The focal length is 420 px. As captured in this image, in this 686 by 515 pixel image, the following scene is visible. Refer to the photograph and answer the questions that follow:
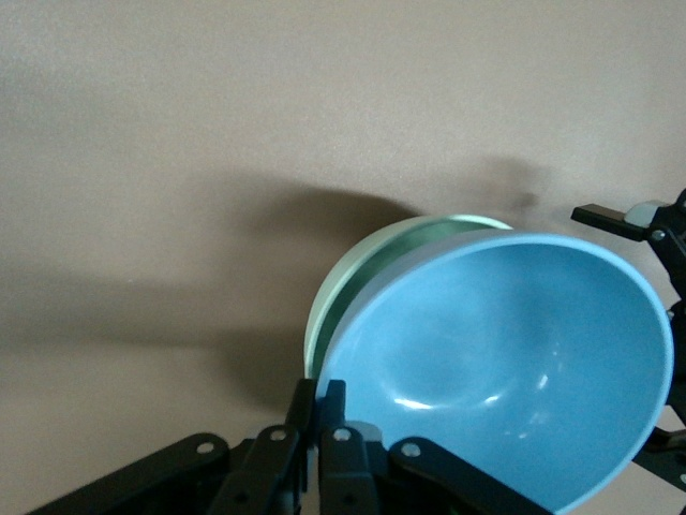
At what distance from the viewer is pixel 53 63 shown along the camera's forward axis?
0.163 metres

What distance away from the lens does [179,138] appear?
0.185 m

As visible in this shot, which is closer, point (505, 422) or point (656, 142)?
point (505, 422)

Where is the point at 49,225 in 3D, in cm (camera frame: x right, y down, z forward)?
(-12.8, -1.6, 17.8)

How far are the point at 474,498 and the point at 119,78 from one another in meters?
0.195

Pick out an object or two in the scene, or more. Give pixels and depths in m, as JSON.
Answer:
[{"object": "blue bowl", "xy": [505, 364], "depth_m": 0.198}, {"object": "green bowl", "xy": [364, 262], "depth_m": 0.184}]

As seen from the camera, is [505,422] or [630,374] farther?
[505,422]

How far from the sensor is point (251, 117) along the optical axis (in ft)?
0.629

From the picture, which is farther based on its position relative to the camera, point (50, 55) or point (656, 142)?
point (656, 142)

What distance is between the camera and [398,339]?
190mm

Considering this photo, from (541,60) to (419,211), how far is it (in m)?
0.110

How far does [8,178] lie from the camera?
169 millimetres

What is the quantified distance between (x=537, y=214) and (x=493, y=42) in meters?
0.105

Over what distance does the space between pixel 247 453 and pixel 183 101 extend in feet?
0.482

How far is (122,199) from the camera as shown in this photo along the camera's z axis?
184 mm

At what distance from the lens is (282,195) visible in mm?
206

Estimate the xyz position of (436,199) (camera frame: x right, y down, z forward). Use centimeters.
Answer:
(5.1, -3.6, 23.5)

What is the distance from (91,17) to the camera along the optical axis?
0.163 m
